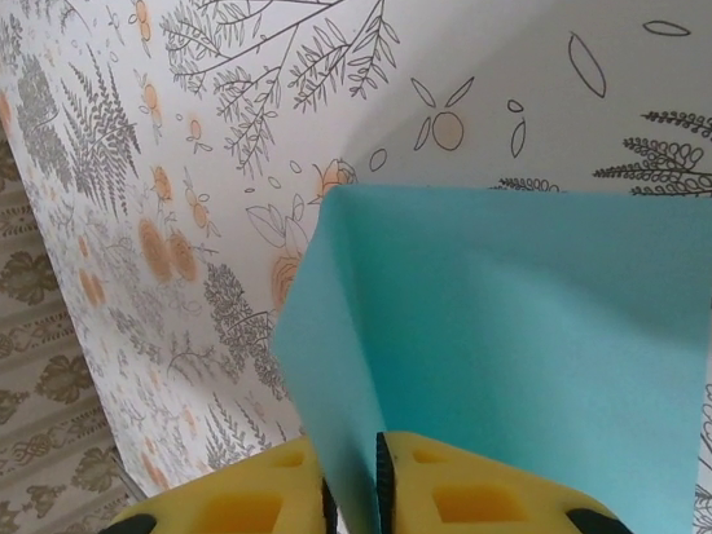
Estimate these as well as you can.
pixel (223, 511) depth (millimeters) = 69
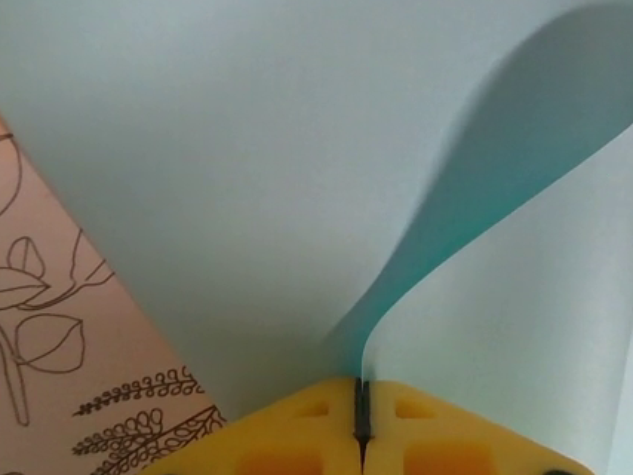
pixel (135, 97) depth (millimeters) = 82
